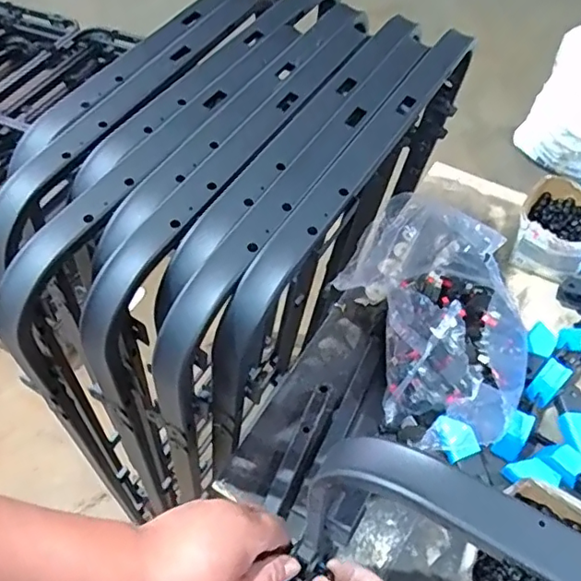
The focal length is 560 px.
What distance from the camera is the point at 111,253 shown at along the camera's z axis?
44.1cm

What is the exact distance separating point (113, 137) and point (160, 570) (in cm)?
37.4

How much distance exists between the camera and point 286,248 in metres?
0.432

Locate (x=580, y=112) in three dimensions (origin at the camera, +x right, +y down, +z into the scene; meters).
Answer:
(0.993, -0.608, 1.911)

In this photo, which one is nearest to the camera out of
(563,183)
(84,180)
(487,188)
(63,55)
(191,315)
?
(191,315)

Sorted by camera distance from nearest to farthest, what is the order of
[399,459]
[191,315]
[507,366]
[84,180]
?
[399,459] < [191,315] < [84,180] < [507,366]

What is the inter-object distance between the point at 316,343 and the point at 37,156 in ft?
1.306

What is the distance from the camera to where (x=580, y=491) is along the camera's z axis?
58.1 centimetres

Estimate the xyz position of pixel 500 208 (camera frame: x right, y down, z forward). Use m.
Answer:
(0.324, -0.126, 0.861)

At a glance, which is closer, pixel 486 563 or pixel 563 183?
pixel 486 563

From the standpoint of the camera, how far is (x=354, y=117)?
53.5 centimetres

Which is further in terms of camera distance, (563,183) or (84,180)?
(563,183)

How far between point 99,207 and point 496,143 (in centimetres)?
200.6

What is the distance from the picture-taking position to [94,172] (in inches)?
19.82

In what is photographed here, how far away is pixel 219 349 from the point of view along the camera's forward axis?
0.459 meters

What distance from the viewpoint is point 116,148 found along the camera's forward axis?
52.0cm

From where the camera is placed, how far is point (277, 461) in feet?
2.099

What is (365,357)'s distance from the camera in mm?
704

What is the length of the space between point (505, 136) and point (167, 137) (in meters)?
1.979

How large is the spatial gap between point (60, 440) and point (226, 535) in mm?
1211

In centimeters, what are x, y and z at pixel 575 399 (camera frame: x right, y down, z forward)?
(34.3, 13.2, 67.4)

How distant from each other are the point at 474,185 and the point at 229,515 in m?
0.672

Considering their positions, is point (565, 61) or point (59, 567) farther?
point (565, 61)
